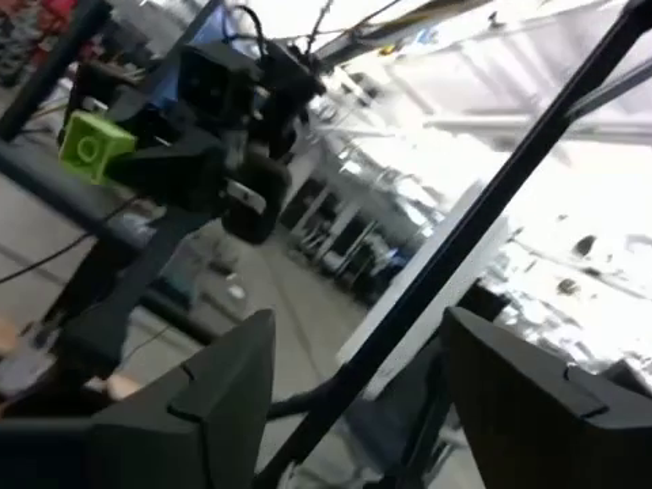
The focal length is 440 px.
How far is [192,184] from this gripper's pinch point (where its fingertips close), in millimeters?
225

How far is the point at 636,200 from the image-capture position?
373.5 centimetres

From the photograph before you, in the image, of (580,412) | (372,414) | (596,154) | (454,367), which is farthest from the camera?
(596,154)

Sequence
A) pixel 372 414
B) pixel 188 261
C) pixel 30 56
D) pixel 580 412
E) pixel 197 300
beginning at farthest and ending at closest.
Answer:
pixel 30 56
pixel 372 414
pixel 188 261
pixel 197 300
pixel 580 412

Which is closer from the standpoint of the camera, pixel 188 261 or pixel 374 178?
pixel 188 261

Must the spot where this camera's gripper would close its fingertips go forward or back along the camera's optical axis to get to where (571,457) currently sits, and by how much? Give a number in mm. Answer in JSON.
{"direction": "back", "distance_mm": 49}

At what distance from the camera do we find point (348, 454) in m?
2.834

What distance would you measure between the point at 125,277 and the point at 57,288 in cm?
229.2

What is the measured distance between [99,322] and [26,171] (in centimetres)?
58.3

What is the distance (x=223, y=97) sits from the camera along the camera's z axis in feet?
1.067

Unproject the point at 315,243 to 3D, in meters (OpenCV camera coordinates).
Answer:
(-0.123, -0.006, 5.278)

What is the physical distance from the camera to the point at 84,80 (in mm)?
325

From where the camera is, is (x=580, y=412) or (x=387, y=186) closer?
(x=580, y=412)

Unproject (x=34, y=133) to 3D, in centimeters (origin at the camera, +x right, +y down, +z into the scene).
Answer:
(-76.3, -29.0, 113.9)

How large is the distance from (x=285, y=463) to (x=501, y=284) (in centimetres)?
425.9

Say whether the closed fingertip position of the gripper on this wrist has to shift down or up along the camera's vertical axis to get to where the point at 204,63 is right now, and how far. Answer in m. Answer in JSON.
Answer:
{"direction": "up", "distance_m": 0.152}

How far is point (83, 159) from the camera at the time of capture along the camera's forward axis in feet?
0.810

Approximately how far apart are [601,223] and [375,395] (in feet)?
9.873

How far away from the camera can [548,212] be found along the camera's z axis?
14.987 feet

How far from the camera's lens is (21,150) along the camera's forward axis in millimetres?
1011

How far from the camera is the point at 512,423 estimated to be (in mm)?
75

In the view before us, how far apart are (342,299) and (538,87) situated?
310.4 centimetres

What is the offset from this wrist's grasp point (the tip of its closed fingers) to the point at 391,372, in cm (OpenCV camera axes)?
(40.2, 78.3, 263.5)

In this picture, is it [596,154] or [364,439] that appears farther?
[596,154]

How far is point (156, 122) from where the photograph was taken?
320 mm

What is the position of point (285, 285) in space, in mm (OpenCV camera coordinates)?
(-458, 474, 5022)

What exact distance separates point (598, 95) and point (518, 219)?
4087 mm
